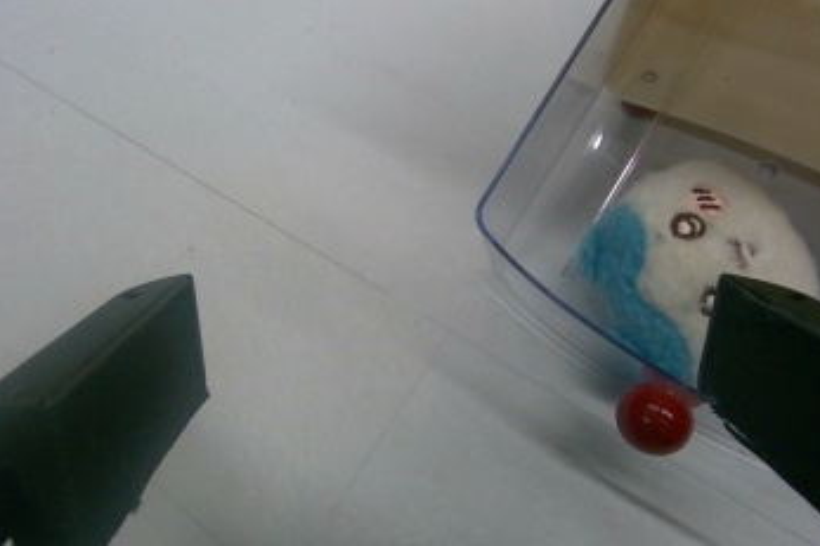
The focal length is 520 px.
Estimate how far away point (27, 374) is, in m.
0.06
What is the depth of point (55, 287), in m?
0.19
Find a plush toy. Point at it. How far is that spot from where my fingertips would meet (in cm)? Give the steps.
Where the fingertips would meet: at (443, 291), depth ≈ 11.2 cm
Plush toy: at (693, 225), depth ≈ 13.5 cm
Ahead = object depth − fingertip depth = 13.5 − 11.2 = 2.3 cm
Right of the fingertips ≈ 6.8 cm
Down from the fingertips ≈ -1.6 cm
Straight-line distance = √(ahead² + right² + down²) = √(2.3² + 6.8² + (-1.6)²) = 7.4 cm
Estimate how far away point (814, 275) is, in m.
0.13
